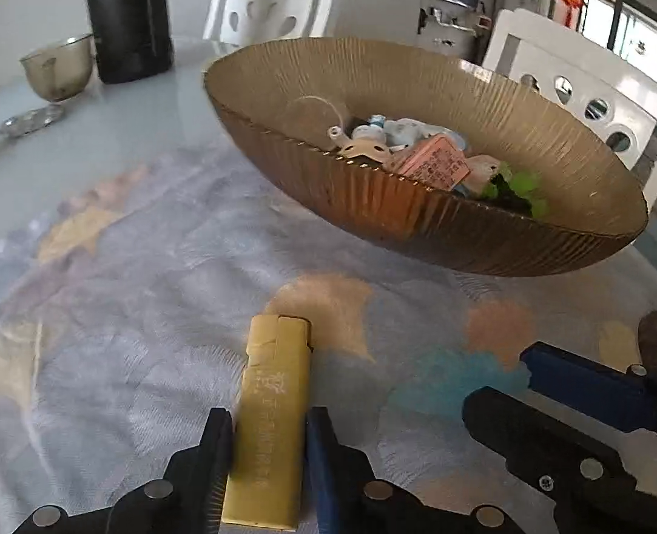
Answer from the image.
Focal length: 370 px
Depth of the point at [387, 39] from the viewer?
roughly 129.3 cm
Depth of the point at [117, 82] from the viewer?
roughly 39.9 cm
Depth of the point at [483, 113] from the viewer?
roughly 27.9 cm
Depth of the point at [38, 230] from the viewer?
roughly 17.7 cm
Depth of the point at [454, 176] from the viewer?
roughly 13.1 cm
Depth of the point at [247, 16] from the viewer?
roughly 65.0 cm
